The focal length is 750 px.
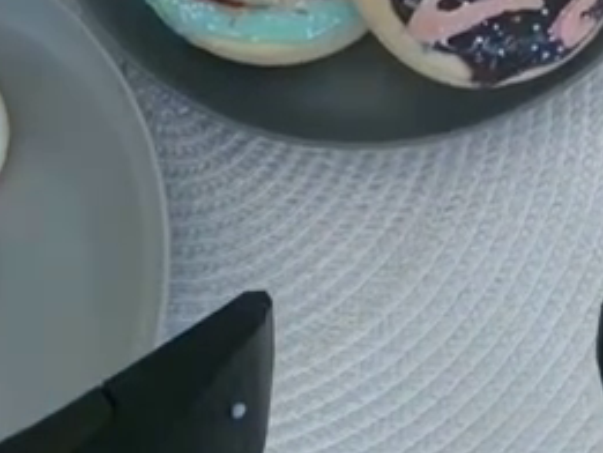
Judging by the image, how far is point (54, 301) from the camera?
0.23 meters

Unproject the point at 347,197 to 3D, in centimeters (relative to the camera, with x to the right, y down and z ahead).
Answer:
(1.4, -0.8, 21.8)

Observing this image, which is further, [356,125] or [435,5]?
[356,125]

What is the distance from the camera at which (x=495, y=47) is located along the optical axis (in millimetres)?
175

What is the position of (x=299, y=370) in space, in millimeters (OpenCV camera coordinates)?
(0, 41, 216)

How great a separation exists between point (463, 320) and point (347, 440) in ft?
0.15

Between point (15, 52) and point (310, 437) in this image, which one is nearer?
point (310, 437)

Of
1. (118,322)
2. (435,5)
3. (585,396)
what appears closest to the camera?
(435,5)

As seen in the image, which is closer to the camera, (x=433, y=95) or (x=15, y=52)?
(x=433, y=95)

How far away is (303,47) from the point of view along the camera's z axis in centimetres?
20.4

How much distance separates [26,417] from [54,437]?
17.4 centimetres

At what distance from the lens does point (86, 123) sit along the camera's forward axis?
0.23 metres

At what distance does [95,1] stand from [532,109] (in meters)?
0.13

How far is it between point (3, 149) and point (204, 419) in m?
0.18

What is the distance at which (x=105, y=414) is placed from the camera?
0.07 metres

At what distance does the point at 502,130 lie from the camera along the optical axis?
8.32 inches

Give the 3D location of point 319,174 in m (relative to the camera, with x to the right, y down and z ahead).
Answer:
(0.006, -0.015, 0.221)

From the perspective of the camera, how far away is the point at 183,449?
70 mm

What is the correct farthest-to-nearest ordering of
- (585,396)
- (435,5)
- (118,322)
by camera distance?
(118,322) → (585,396) → (435,5)

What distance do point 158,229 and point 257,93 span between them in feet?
0.15

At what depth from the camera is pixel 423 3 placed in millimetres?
169

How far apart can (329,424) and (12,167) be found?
0.12m

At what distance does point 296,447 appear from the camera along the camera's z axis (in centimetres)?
21.3
